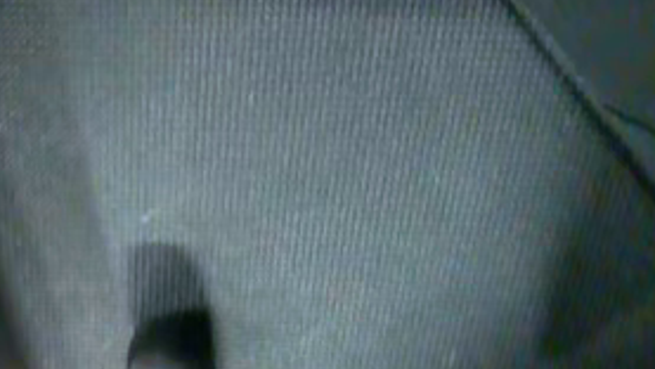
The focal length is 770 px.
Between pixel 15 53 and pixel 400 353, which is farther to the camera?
pixel 400 353

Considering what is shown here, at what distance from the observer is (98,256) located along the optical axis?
3.84 inches

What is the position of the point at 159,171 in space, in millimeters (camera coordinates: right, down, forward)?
(-21, -2, 94)

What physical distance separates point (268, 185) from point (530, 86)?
0.03 metres

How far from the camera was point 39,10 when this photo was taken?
85 millimetres

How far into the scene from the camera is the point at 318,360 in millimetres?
108

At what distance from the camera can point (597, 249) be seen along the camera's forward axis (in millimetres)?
106

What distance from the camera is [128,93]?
0.295ft

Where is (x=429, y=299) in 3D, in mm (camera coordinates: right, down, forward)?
(13, 15, 106)

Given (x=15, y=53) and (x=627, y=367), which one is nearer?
(x=15, y=53)

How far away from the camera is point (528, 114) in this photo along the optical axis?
0.10m

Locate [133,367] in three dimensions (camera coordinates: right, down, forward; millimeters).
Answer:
(-26, 25, 99)

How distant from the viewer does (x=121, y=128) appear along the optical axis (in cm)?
9.1

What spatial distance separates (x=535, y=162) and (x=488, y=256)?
0.01 metres

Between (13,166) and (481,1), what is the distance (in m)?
0.06

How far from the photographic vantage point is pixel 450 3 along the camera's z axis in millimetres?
91

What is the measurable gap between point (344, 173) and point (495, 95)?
2.0cm

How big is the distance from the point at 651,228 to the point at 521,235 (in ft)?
0.05

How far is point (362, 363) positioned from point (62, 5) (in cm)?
6.2

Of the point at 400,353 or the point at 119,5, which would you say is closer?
the point at 119,5

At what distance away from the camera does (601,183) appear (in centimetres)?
10.2
